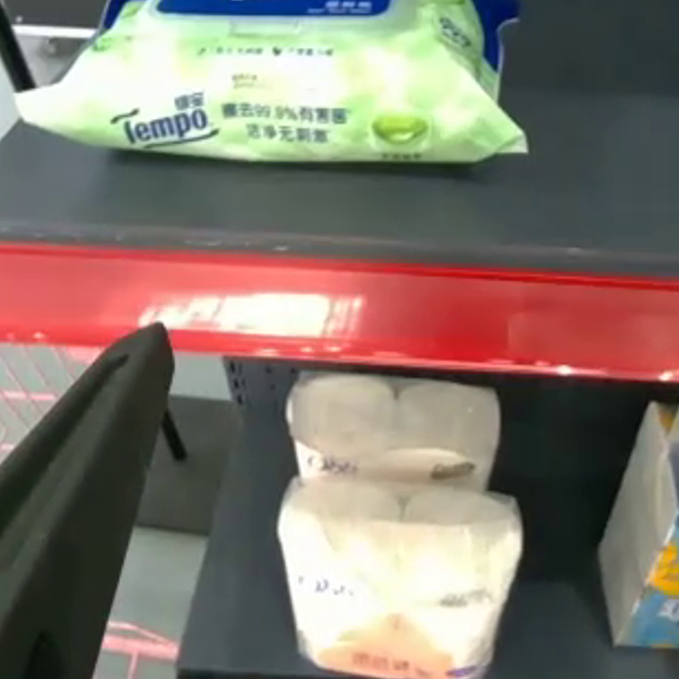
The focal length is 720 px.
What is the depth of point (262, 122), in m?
0.286
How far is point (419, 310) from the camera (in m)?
0.266
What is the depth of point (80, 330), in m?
0.280
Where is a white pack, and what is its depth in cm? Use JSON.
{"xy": [399, 549], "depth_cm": 47.7}
